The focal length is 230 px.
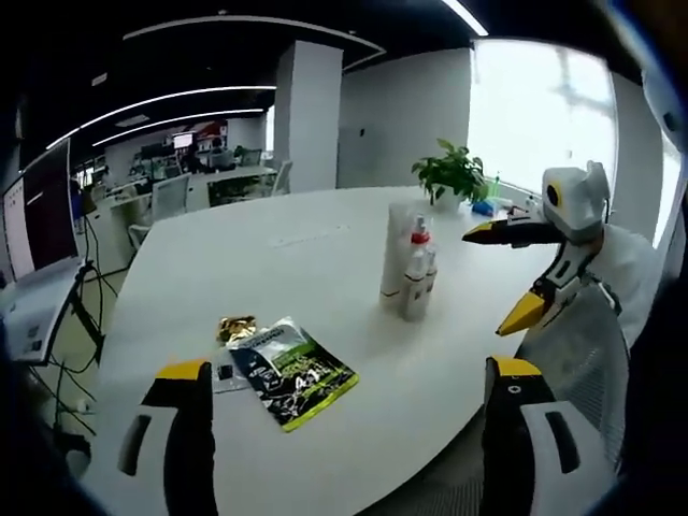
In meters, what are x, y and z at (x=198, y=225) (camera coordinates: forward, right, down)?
(0.749, -0.591, -0.129)

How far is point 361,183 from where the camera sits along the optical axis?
357.4cm

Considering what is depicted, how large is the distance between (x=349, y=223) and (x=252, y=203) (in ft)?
1.789

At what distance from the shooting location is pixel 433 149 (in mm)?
2482

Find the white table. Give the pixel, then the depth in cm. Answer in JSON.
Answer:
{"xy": [323, 241], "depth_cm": 64.4}

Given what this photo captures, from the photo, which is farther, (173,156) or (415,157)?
(173,156)

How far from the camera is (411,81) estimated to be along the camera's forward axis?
7.776 feet

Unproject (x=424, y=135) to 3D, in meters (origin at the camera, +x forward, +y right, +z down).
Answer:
(2.528, 0.979, -1.579)

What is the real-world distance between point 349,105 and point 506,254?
3868 millimetres

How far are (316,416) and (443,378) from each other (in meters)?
0.174

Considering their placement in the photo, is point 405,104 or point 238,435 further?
point 405,104

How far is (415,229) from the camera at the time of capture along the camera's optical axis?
36.1 cm

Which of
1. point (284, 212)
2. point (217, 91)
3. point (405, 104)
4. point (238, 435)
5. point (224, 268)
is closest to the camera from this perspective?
point (238, 435)

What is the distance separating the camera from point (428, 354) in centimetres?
30.2

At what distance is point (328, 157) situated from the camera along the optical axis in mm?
3017

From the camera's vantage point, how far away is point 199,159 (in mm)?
3052

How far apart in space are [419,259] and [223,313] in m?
0.344

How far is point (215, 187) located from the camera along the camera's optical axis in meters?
2.938
